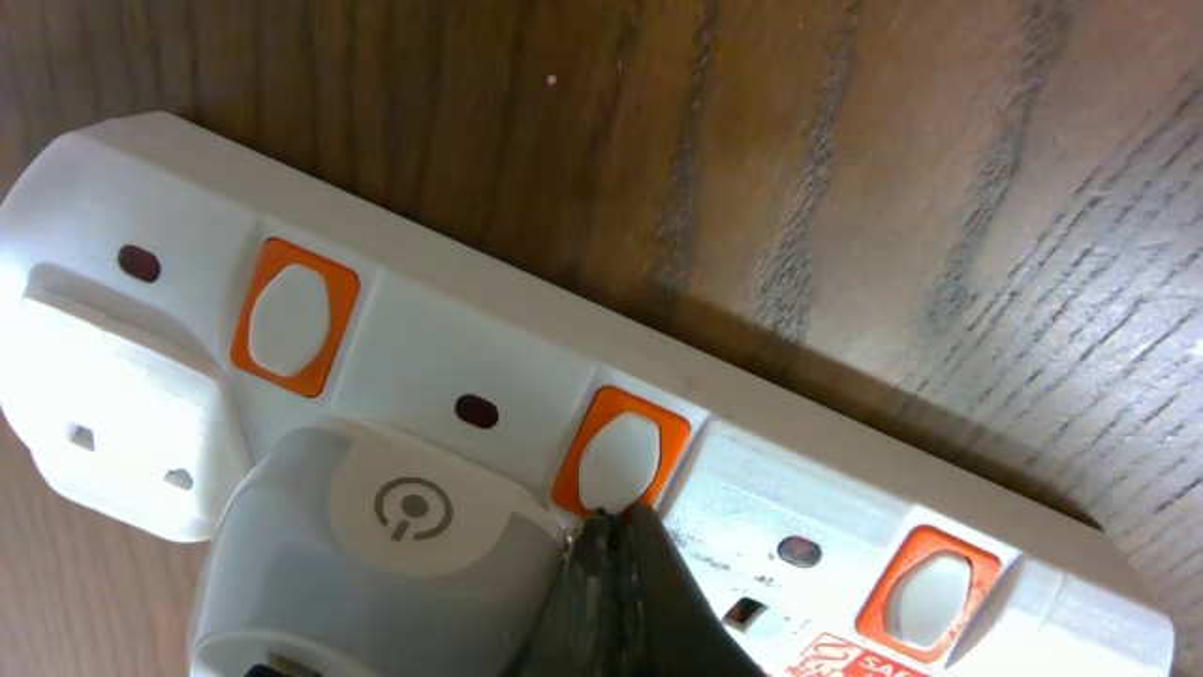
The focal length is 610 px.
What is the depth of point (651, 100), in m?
0.087
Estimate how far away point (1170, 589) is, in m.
0.114
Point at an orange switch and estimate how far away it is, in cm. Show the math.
Location: (632, 435)
Edge pixels: (573, 440), (666, 481)
Size in pixels = sqrt((666 - 573)**2 + (481 - 440)**2) = 102 px
True size ~ 1.5 cm
Depth = focal length * true size / size in pixels = 610 * 1.5 / 102 = 9.0 cm
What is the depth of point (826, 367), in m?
0.103
